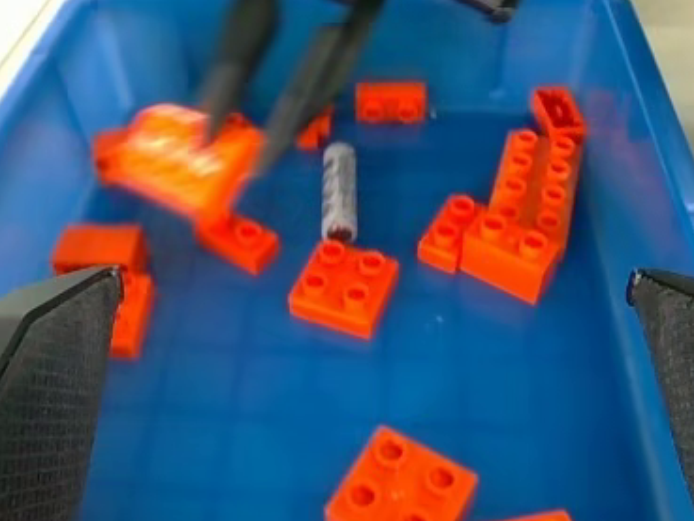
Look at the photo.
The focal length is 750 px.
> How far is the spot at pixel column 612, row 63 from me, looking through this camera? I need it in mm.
About 275 mm from the camera.
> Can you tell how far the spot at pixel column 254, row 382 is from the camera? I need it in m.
It's 0.240 m away.
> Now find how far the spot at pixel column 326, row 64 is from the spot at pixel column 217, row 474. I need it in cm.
Roughly 14.1 cm in a straight line.
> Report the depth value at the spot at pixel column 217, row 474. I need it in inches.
Its depth is about 8.7 in.
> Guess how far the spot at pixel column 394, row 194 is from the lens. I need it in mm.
Maybe 294 mm.
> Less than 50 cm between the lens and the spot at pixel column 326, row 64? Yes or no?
Yes.
